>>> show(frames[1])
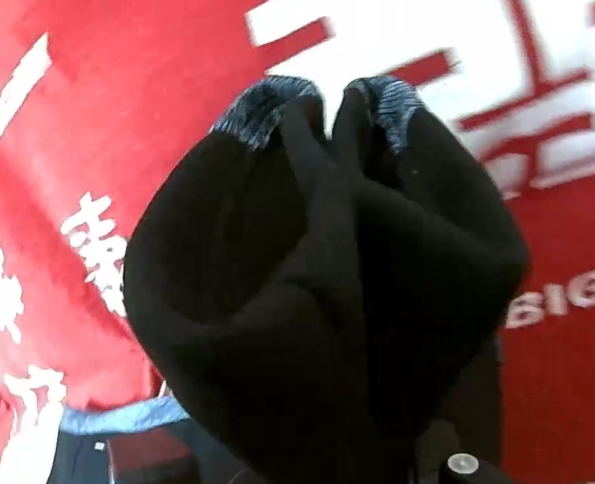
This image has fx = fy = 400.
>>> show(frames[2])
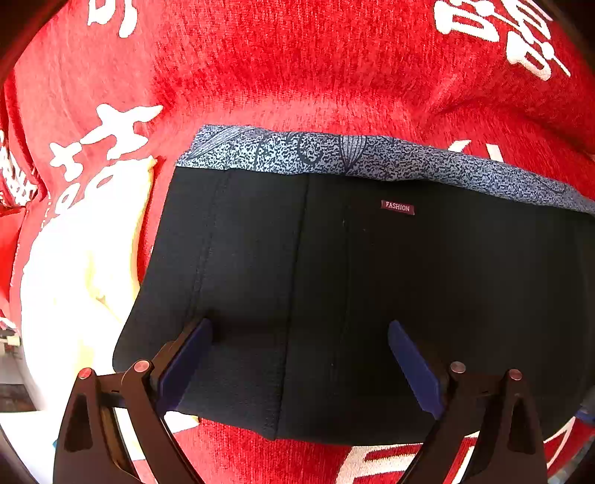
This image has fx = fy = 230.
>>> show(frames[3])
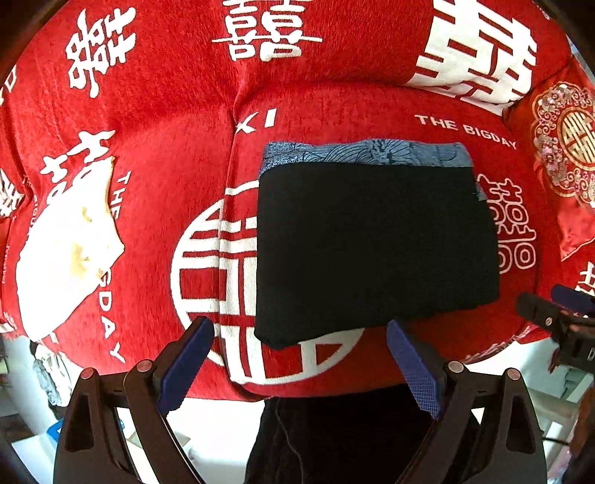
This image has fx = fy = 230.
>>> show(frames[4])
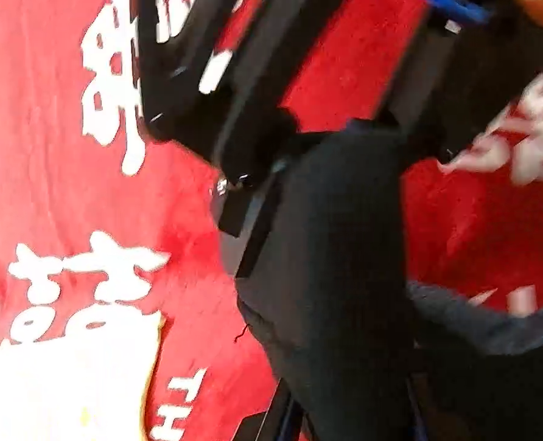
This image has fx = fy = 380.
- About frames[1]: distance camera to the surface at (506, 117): 0.248 metres
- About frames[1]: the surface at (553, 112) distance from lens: 0.236 metres
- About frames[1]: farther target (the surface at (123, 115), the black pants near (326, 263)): The surface at (123, 115)
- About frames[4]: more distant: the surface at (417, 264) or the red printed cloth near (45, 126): The red printed cloth near (45, 126)
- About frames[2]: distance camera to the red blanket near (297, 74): 0.154 metres
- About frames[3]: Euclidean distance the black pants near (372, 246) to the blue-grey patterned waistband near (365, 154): 0.096 metres
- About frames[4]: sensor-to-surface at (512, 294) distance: 0.259 metres
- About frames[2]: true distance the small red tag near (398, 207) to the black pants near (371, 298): 0.056 metres
